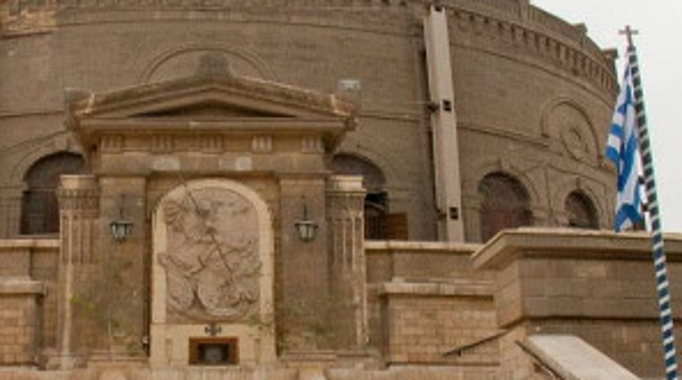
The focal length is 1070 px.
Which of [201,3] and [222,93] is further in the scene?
[201,3]

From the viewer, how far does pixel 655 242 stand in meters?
9.82

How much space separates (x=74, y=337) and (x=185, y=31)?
1530 centimetres

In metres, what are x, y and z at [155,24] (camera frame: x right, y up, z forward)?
(-5.17, 4.64, 29.56)

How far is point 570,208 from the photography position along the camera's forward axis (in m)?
33.7

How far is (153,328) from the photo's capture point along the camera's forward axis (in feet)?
51.8

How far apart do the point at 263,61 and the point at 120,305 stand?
1484 cm

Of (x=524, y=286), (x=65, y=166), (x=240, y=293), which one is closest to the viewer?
(x=524, y=286)

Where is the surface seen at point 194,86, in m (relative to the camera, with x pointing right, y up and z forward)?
(-2.37, 1.69, 17.26)

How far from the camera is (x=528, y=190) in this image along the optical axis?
32.0 metres

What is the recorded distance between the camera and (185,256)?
16185mm

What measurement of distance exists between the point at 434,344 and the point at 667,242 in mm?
7652

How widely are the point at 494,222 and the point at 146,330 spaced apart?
664 inches

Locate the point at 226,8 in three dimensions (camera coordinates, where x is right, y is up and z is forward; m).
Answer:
(-3.23, 5.16, 30.17)

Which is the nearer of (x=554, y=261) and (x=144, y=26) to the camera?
(x=554, y=261)

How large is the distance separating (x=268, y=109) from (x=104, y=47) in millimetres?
13235

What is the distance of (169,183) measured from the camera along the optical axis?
16.6 m

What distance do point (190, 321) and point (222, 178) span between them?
233 centimetres

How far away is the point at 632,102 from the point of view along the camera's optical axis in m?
10.7

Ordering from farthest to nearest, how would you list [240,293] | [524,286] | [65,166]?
[65,166], [240,293], [524,286]

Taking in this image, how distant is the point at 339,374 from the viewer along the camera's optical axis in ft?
48.6

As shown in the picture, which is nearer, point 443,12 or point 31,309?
point 31,309

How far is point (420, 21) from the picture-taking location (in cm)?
3179
